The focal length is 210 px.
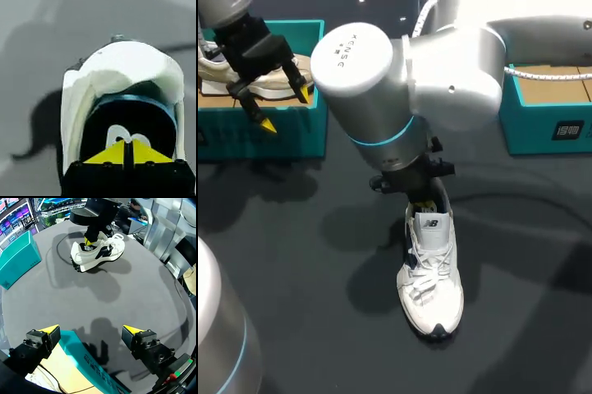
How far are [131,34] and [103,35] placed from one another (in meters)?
0.03

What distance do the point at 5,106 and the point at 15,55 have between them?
52 mm

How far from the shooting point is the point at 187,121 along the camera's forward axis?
0.733 feet

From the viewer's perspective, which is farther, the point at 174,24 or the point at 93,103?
the point at 174,24

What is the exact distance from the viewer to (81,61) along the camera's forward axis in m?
0.21

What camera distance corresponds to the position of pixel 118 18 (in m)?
0.21

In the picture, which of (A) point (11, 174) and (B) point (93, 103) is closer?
(B) point (93, 103)

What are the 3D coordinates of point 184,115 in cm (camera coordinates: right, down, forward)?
(9.6, 2.2, 22.3)

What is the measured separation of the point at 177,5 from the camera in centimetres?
22.4

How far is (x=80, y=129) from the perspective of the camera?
0.12m

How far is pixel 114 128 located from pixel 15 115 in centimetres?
11.7

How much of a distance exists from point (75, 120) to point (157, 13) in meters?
0.17

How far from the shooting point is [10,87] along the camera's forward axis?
19.7 cm

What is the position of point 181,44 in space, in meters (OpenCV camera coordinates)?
(0.096, -0.061, 0.224)

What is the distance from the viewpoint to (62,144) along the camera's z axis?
0.20 meters

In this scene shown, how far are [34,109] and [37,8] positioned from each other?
0.10 meters

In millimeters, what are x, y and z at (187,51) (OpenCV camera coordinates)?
(103, -53, 225)

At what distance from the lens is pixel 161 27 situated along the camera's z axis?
0.22 meters

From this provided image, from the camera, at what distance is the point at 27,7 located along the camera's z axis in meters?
0.20

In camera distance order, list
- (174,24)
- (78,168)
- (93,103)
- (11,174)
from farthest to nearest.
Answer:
(174,24), (11,174), (93,103), (78,168)

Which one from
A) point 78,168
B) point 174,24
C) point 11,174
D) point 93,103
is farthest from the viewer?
point 174,24
